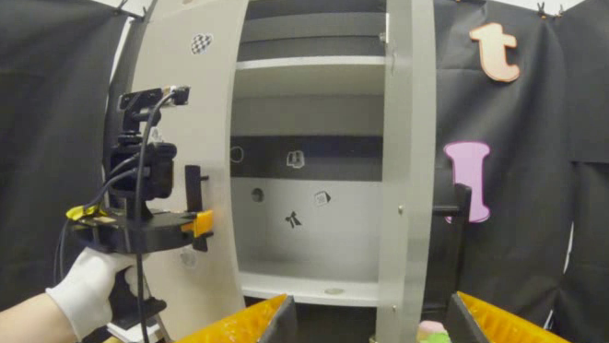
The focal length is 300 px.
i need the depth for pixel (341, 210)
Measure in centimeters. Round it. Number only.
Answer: 81
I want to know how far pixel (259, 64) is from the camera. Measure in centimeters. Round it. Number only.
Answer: 47
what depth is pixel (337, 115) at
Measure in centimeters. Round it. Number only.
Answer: 76
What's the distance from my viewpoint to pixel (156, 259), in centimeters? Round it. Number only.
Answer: 52
